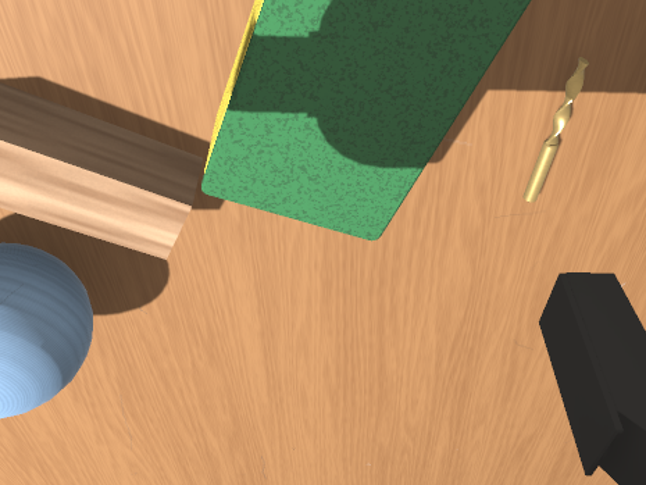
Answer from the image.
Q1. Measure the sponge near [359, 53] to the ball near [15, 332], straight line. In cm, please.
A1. About 14.9cm

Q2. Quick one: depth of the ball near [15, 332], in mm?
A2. About 211mm

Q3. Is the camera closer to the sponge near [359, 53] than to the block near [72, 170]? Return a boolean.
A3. True

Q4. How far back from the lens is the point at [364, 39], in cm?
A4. About 14.7cm

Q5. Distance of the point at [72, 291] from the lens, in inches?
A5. About 9.2in

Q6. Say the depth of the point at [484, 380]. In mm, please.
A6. About 324mm

